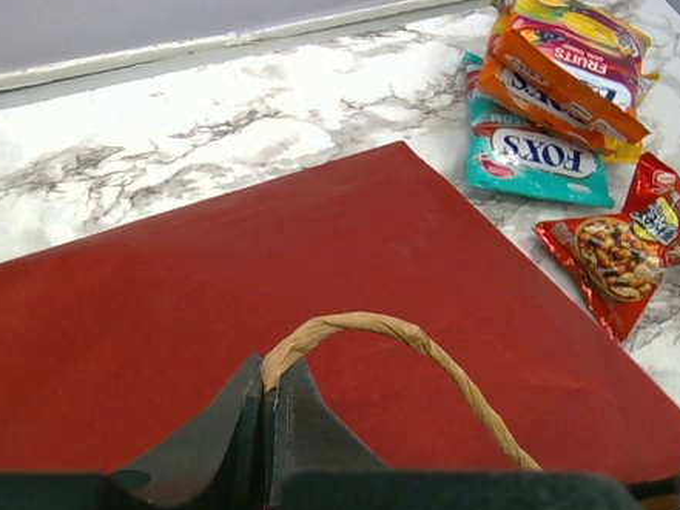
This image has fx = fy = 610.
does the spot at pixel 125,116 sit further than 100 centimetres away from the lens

no

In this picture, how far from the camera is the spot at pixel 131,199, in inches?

Maybe 18.7 inches.

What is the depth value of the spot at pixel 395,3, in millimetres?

It's about 658 millimetres away.

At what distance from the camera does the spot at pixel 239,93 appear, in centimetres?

Estimated at 55.6 centimetres.

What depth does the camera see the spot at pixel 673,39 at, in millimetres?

Approximately 725 millimetres.

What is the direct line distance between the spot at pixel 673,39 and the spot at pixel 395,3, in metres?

My estimate is 0.329 metres.

